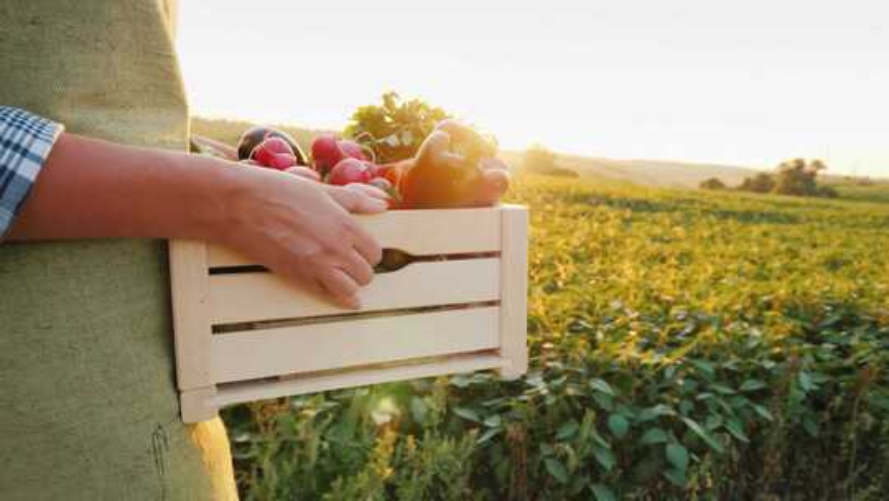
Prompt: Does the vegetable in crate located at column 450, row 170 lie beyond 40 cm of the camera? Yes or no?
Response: yes

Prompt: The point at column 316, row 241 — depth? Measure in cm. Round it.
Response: Estimated at 82 cm.

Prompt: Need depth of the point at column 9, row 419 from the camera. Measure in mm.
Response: Estimated at 773 mm.

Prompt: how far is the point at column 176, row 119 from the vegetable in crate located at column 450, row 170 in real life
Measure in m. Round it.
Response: About 0.22 m apart.

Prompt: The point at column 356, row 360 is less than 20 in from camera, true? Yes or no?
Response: no

